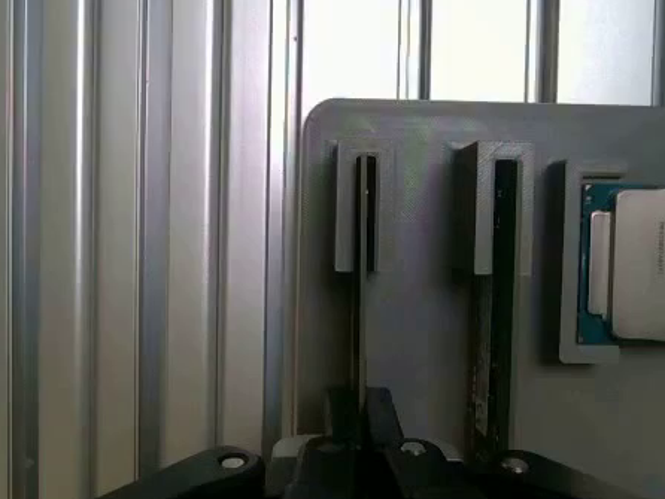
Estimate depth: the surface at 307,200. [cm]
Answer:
approximately 17.8 cm
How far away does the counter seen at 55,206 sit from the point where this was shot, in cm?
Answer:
approximately 17.9 cm
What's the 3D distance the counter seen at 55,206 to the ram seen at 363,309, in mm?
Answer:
approximately 101 mm
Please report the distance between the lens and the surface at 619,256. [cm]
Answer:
approximately 16.4 cm
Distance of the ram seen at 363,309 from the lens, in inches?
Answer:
approximately 6.4 in
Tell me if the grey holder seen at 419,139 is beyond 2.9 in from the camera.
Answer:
yes
